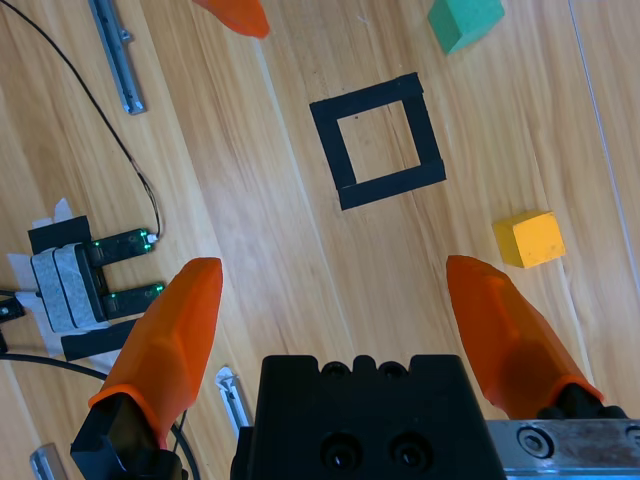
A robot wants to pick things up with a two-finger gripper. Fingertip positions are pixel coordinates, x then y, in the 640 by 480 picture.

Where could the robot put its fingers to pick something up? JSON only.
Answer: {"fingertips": [[477, 252], [563, 223]]}

